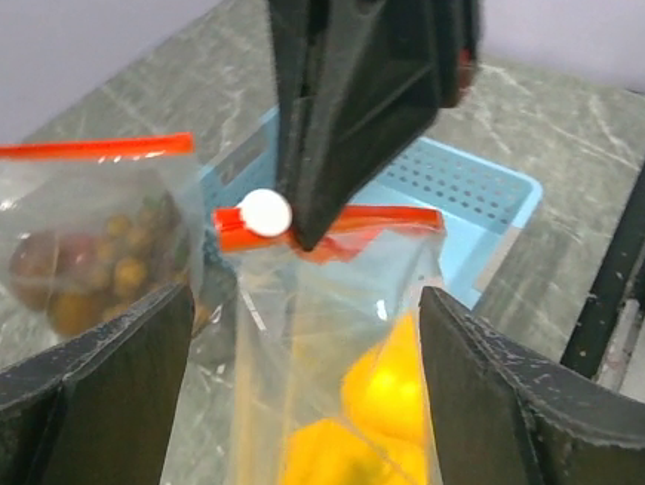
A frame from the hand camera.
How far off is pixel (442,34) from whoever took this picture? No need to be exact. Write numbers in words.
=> Eight inches
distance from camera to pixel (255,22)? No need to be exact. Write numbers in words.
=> Thirty-seven inches
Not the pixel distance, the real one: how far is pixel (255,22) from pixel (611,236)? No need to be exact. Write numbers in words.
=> Twenty-five inches
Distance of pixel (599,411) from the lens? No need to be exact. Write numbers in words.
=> Three inches
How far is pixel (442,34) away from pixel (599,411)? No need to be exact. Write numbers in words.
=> Six inches
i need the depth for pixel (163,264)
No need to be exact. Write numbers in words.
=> Nineteen inches
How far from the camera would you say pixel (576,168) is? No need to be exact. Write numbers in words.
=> Twenty-six inches
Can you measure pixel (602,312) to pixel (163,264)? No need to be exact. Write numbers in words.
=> Sixteen inches
